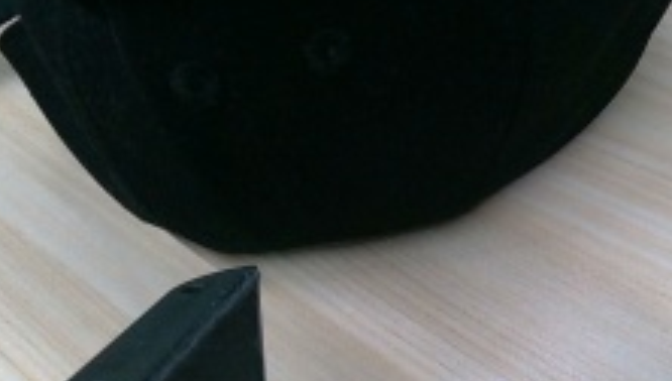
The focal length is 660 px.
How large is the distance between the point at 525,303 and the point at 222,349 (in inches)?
3.39

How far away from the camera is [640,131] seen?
0.18 metres

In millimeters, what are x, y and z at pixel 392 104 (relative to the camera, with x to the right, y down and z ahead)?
(11, -17, 131)

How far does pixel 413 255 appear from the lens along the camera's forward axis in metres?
0.16

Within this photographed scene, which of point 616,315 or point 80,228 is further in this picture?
point 80,228

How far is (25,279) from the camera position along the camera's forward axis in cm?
17.6

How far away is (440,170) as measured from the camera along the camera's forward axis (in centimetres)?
14.6

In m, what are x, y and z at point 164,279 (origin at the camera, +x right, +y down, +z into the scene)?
(-0.041, 0.022, 0.169)

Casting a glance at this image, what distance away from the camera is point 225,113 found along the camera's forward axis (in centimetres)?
12.7

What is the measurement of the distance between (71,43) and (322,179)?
2.01 inches

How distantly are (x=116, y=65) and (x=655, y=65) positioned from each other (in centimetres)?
15.9

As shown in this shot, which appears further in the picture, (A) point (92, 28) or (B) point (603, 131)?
(B) point (603, 131)

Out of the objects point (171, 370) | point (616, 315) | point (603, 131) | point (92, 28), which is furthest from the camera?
point (603, 131)

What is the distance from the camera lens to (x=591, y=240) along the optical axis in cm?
15.7

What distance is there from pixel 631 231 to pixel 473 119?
5.6cm

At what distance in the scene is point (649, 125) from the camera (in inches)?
7.15

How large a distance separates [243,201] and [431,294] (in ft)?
0.16

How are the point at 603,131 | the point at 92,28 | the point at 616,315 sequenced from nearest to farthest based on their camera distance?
1. the point at 92,28
2. the point at 616,315
3. the point at 603,131

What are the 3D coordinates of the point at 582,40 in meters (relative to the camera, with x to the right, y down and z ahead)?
(0.051, -0.031, 0.134)

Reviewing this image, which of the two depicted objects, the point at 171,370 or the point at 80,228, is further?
the point at 80,228

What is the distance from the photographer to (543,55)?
0.13 meters

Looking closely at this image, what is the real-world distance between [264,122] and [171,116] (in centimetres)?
1.6

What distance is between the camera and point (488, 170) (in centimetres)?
15.3
